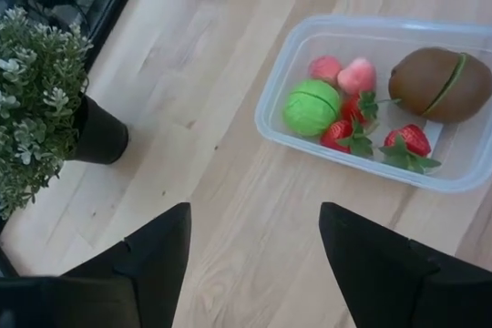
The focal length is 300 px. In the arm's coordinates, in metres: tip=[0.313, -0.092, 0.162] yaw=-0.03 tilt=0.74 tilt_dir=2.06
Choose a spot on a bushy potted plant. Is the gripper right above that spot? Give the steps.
Bushy potted plant: at (5, 100)
Spot straight below the gripper: (323, 237)
Offset right in the image ≈ -0.222 m
Offset up in the image ≈ 0.107 m
Image right, in the arm's axes = (cos(yaw), sin(yaw)) = (cos(-0.03), sin(-0.03)) = (1.000, -0.030)
Image up, in the arm's axes = (-sin(yaw), cos(yaw)) = (0.030, 1.000)
Move = offset right × image right + offset up × image up = -0.222 × (1.000, -0.030) + 0.107 × (0.030, 1.000) = (-0.219, 0.114) m
New position = tip + move = (0.313, -0.092) + (-0.219, 0.114) = (0.094, 0.022) m
Distance to move = √((-0.219)² + 0.114²) = 0.247 m
Lined up (within 0.02 m)? 0.247 ≥ 0.02, so no
